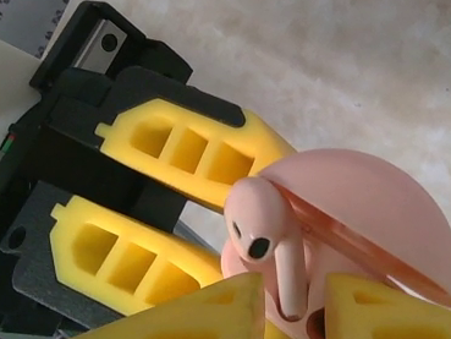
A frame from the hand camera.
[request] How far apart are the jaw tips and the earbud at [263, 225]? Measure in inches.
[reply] about 0.6 in
